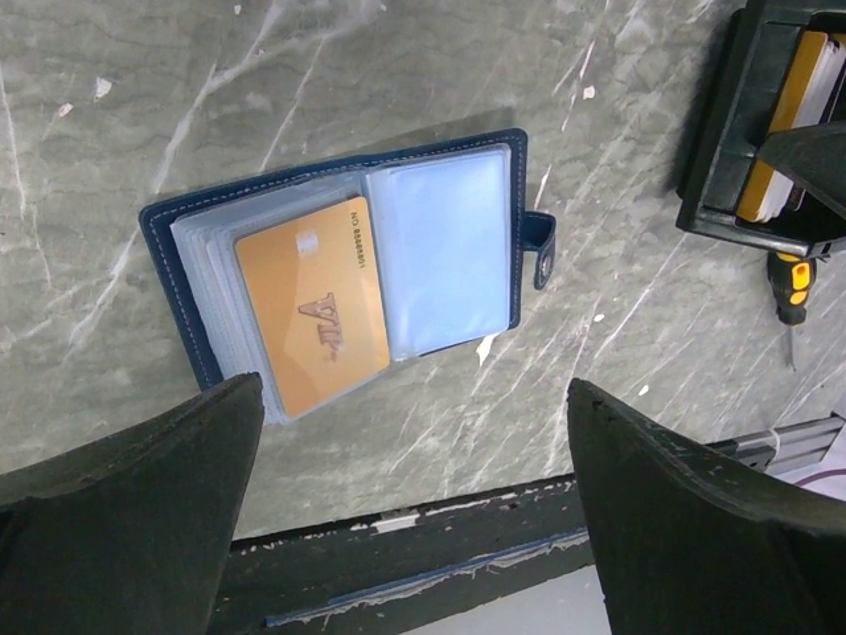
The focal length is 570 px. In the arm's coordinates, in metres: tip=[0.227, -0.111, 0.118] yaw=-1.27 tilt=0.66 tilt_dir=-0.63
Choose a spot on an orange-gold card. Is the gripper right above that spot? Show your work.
Orange-gold card: pixel (307, 261)
Where the gripper would land: (297, 268)
Error right in the image ≈ 0.005 m
Error up in the image ≈ 0.002 m
Image right, in the arm's axes = (cos(yaw), sin(yaw)) = (cos(-1.27), sin(-1.27)) = (0.296, -0.955)
Image up, in the arm's axes = (-sin(yaw), cos(yaw)) = (0.955, 0.296)
Move = error right · image right + error up · image up = 0.005 · (0.296, -0.955) + 0.002 · (0.955, 0.296) = (0.003, -0.004) m
Target = tip + move = (0.227, -0.111) + (0.003, -0.004) = (0.230, -0.115) m
Distance to move = √(0.003² + (-0.004)²) = 0.005 m
Lined up (within 0.02 m)? 0.005 < 0.02, so yes
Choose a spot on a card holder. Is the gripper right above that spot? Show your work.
Card holder: pixel (435, 195)
Where the gripper would land: (297, 268)
Error right in the image ≈ 0.065 m
Error up in the image ≈ 0.017 m
Image right, in the arm's axes = (cos(yaw), sin(yaw)) = (cos(-1.27), sin(-1.27)) = (0.296, -0.955)
Image up, in the arm's axes = (-sin(yaw), cos(yaw)) = (0.955, 0.296)
Move = error right · image right + error up · image up = 0.065 · (0.296, -0.955) + 0.017 · (0.955, 0.296) = (0.035, -0.057) m
Target = tip + move = (0.227, -0.111) + (0.035, -0.057) = (0.262, -0.168) m
Distance to move = √(0.035² + (-0.057)²) = 0.067 m
Lined up (within 0.02 m)? 0.067 ≥ 0.02, so no
